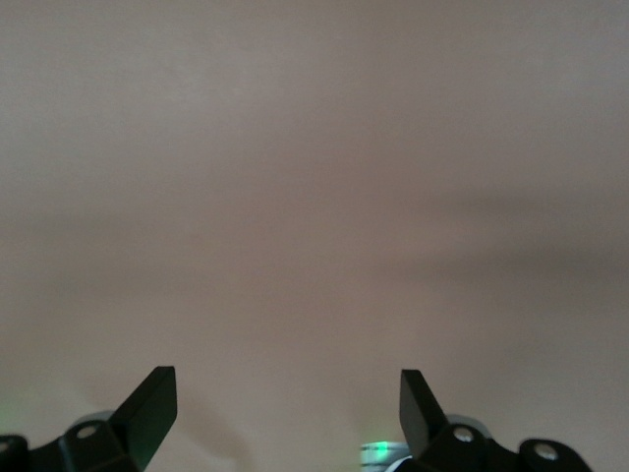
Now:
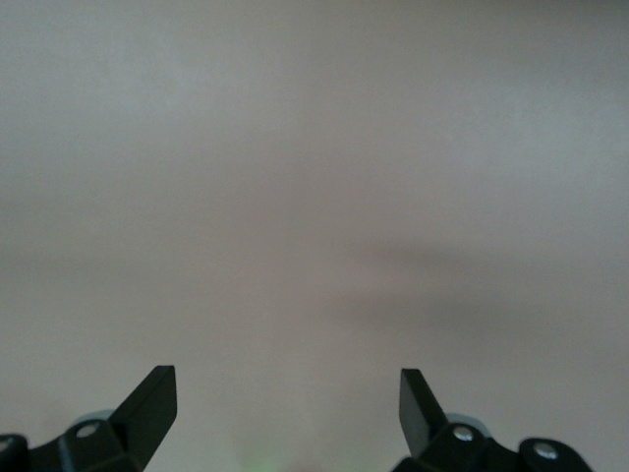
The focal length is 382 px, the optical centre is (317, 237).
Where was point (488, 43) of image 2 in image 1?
out of view
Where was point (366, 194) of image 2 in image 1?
[449, 145]
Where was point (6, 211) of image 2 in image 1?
[114, 224]
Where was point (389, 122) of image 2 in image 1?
[465, 61]
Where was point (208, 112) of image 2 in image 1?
[275, 93]
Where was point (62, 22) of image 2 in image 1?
[128, 37]
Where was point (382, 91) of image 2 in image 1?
[453, 29]
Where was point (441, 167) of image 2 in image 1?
[532, 99]
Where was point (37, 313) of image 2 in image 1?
[155, 311]
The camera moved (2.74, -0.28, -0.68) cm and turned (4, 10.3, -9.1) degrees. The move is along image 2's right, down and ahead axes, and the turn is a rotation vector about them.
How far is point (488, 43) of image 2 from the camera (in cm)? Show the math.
Match in image 1: out of view, so can't triangulate
Estimated depth ≈ 50.5 cm
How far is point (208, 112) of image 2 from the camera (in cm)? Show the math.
Match in image 1: (275, 93)
Lens distortion: small
With the camera's turn undone = (275, 93) rotated by (-4, -10.3, 9.1) degrees = (227, 108)
Parallax in x = 227 − 208 = 19 px
Pixels from centre = 227 − 317 = -90 px
Depth = (focal length × move right − pixels from centre × move ahead) / parallax = (382 × 2.74 − (-90) × (-0.68)) / 19 = (1046.68 − 61.2) / 19 = 985.48 / 19 = 51.9 cm
